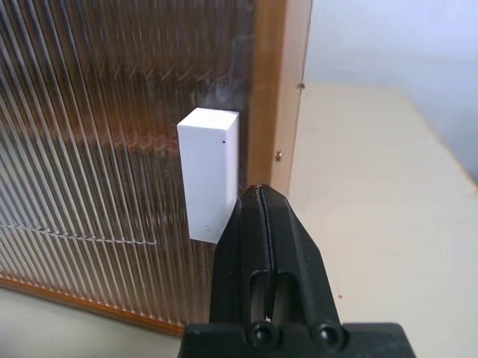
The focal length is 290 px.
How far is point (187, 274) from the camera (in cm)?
15.4
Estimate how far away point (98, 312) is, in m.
0.21
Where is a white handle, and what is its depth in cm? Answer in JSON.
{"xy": [209, 175], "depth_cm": 9.9}
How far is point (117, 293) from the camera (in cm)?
19.0
